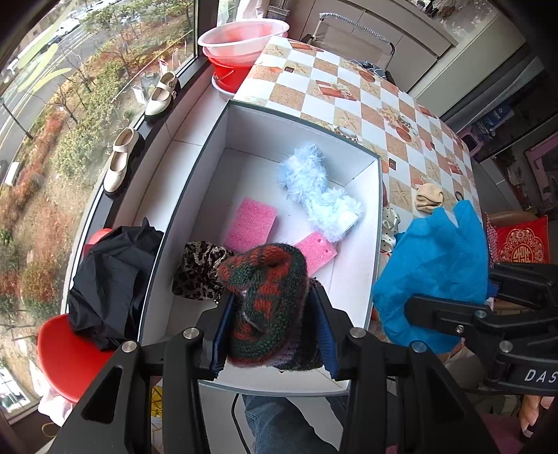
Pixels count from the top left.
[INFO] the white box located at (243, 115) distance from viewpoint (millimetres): 229
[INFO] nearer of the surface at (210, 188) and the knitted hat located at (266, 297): knitted hat located at (266, 297)
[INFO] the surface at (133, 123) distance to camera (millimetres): 658
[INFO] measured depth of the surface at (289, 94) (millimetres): 355
